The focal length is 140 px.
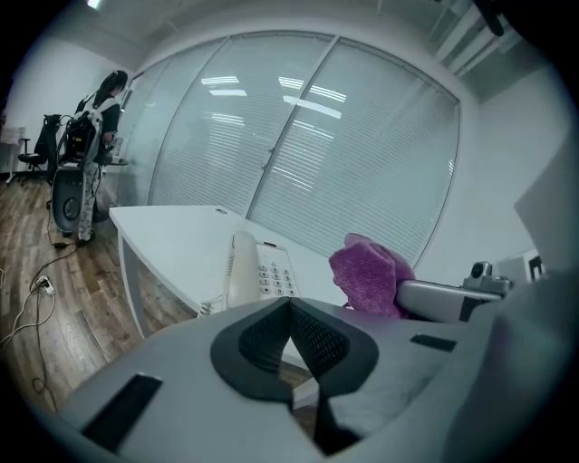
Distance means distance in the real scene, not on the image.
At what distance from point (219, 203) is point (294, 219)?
1.643 feet

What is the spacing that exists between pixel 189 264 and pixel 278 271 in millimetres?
204

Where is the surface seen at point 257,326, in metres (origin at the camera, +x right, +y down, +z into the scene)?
(-0.019, 0.057, 0.071)

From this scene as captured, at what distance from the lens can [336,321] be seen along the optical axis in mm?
69

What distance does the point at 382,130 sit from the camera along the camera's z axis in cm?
58.7

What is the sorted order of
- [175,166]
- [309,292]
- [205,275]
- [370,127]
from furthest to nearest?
[175,166], [370,127], [309,292], [205,275]

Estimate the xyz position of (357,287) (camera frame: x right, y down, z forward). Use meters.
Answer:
(0.055, 0.046, 0.100)

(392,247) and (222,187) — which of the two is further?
(222,187)

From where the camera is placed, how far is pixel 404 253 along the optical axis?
26.82 inches

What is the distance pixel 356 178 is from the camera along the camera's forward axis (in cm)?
67.1

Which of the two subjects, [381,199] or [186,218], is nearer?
[186,218]

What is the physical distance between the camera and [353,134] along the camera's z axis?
0.628 metres

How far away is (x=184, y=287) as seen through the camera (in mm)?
202

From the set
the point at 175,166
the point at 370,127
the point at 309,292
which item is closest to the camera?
the point at 309,292

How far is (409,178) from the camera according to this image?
1.989 ft

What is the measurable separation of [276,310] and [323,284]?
41.5cm

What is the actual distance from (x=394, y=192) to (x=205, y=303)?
0.916 m

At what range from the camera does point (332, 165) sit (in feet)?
2.239

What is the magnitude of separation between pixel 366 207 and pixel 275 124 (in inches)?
27.76

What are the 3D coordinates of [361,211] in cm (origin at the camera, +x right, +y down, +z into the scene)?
(39.7, -10.9, 69.4)

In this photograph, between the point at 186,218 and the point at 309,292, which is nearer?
the point at 309,292

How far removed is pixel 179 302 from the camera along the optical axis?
20.3cm

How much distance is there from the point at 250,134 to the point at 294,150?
298 millimetres
